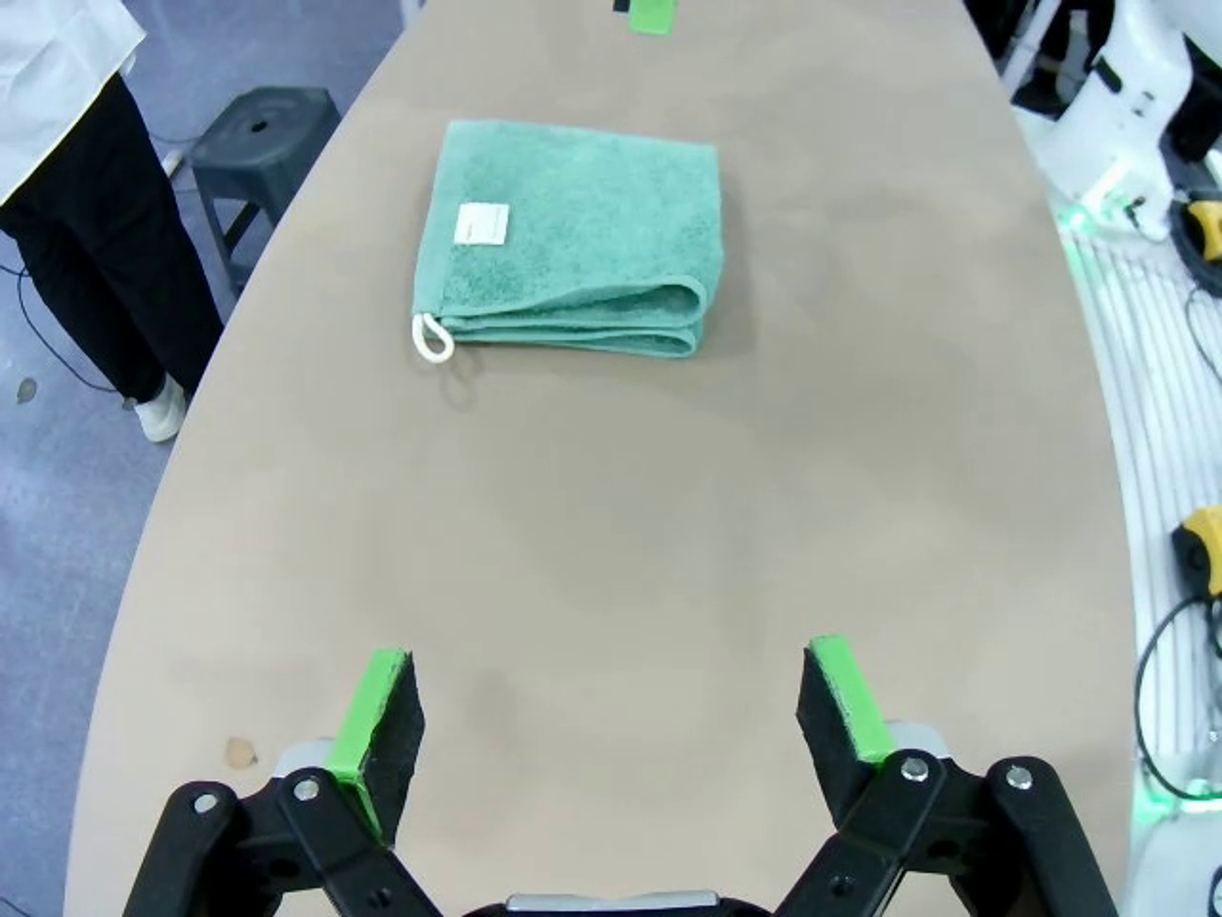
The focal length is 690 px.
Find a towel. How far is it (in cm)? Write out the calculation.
Location: (569, 237)
Edge pixels: (422, 241), (720, 241)
Span in the image = 720 − 422 = 298 px
Real span ≈ 18.3 cm
Depth = focal length × real span / span in the image = 690 × 18.3 / 298 = 42.4 cm
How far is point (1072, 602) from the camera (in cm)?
34.4
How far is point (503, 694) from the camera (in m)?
0.318
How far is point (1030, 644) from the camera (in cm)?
33.5
